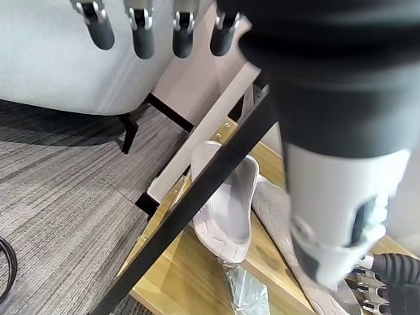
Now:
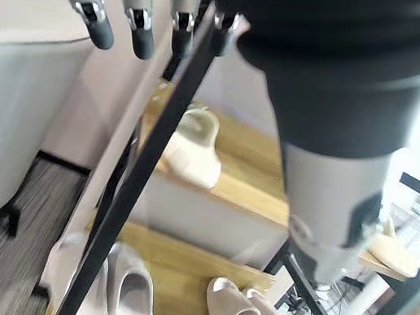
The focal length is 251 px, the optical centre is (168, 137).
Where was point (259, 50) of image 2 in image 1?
on the gripper
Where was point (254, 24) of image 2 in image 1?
on the gripper
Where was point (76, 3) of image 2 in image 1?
on the gripper
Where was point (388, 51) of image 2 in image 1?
on the gripper
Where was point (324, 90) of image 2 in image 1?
on the gripper
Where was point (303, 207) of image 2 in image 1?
on the gripper
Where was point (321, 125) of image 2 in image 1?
on the gripper
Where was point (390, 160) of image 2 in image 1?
on the gripper
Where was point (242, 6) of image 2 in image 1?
on the gripper
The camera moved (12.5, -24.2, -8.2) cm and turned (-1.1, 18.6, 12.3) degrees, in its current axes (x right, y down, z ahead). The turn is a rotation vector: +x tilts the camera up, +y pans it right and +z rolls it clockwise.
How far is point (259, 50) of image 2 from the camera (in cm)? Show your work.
In image 1: it moves with the camera, so can't triangulate
Estimated depth: about 6.7 cm
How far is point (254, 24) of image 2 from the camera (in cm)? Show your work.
In image 1: it moves with the camera, so can't triangulate
Estimated depth: about 6.3 cm
